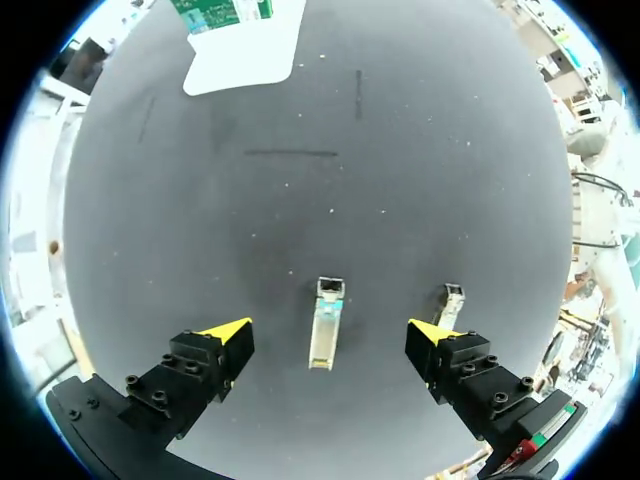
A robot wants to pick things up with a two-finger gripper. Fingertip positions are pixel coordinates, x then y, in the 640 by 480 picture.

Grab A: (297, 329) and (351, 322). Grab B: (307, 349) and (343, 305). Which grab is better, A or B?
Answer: A

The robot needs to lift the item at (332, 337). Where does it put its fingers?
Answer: [[293, 325], [354, 330]]

